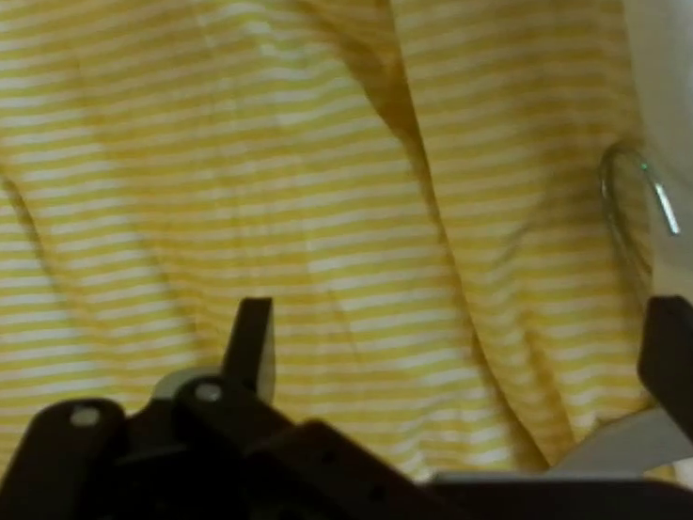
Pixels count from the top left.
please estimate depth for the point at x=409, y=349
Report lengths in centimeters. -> 25 cm
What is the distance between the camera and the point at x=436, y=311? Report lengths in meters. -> 0.25 m
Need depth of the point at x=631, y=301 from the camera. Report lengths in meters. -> 0.23 m
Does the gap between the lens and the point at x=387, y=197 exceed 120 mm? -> Yes
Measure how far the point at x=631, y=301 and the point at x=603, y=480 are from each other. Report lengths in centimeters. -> 14 cm
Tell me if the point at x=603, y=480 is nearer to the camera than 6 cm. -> No
